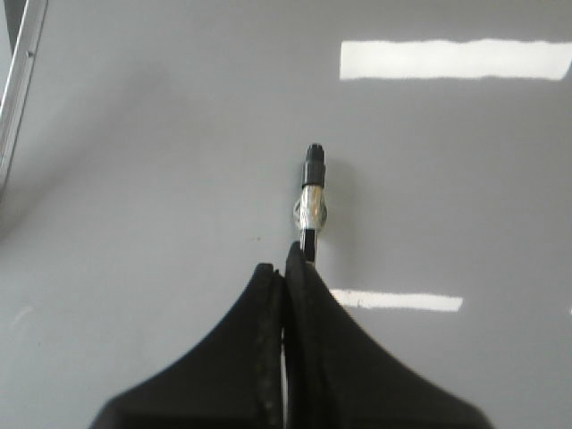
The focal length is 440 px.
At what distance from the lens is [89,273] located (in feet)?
1.251

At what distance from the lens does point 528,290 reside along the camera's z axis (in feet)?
1.247

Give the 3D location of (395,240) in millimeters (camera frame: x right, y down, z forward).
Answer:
(97, 41, 392)

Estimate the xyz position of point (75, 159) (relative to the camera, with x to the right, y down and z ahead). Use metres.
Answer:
(-0.198, -0.033, 0.413)

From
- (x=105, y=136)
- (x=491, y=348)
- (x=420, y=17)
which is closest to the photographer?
(x=491, y=348)

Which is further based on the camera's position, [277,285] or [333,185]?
[333,185]

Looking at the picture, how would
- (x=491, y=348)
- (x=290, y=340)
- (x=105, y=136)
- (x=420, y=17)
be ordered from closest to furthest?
(x=290, y=340)
(x=491, y=348)
(x=105, y=136)
(x=420, y=17)

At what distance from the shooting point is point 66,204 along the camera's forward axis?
0.400 m

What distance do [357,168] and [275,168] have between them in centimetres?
7.7

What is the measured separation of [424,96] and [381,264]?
0.175 m

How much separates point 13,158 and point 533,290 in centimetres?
48.2

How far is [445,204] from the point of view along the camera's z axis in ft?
1.324

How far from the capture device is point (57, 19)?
45.9cm

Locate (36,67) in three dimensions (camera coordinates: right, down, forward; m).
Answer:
(-0.251, -0.127, 0.442)

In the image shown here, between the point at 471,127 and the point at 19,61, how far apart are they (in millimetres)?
454

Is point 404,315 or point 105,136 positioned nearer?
point 404,315

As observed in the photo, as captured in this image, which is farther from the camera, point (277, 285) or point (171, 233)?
point (171, 233)

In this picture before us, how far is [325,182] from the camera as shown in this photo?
1.345ft

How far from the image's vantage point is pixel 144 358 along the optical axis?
0.361m

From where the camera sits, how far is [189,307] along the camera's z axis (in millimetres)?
374

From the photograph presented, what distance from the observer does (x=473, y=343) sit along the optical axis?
14.44 inches

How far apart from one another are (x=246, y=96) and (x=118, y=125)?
126 mm

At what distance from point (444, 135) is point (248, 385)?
0.403m
